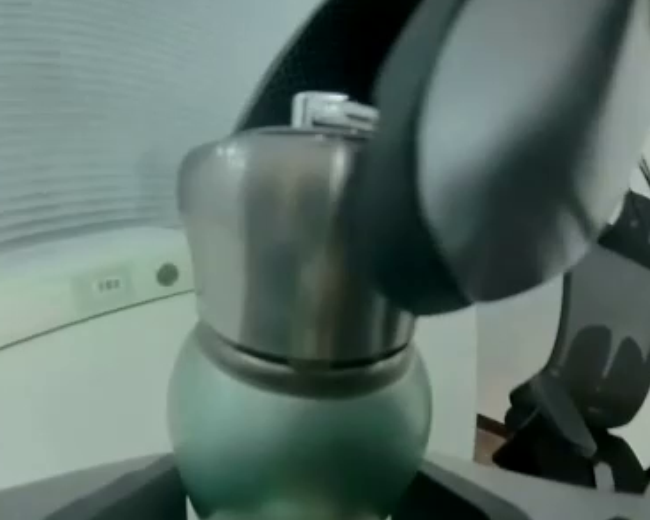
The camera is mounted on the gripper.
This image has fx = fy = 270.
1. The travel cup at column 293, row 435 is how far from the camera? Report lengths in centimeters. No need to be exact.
In camera coordinates, the travel cup at column 293, row 435 has a depth of 4 cm.
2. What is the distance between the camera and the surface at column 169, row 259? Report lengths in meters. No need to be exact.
The distance from the camera to the surface at column 169, row 259 is 0.29 m.
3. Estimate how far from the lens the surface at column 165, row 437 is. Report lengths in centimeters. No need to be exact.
From where the picture was taken, the surface at column 165, row 437 is about 12 cm away.
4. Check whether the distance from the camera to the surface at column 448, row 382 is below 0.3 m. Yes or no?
Yes
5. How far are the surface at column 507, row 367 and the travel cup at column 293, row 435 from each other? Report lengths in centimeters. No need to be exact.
The 3D distance between the surface at column 507, row 367 and the travel cup at column 293, row 435 comes to 113 cm.
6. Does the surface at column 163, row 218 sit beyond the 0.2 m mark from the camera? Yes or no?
Yes
